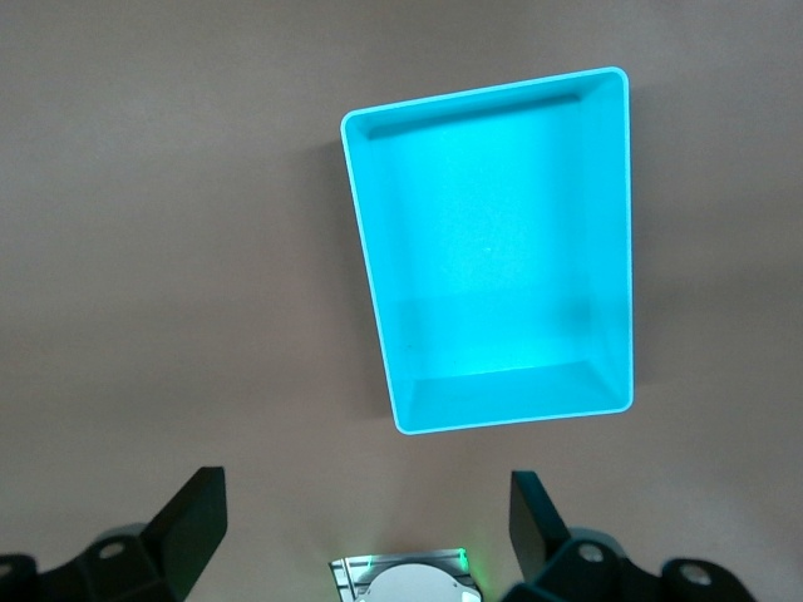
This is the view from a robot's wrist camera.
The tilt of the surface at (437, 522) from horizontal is 0°.
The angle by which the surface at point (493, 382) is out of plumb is 2°.
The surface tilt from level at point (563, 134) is 1°.
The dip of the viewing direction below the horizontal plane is 72°.
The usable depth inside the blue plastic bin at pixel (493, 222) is 9.9 centimetres.
